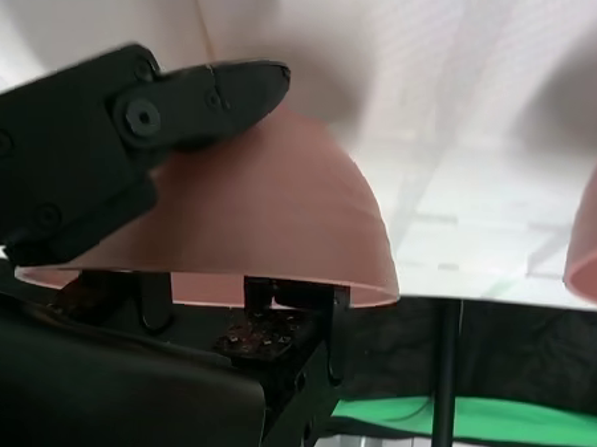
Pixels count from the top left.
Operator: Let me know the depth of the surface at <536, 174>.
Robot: 0.249 m
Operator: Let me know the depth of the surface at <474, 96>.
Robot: 0.196 m
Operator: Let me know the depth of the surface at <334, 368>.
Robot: 0.130 m
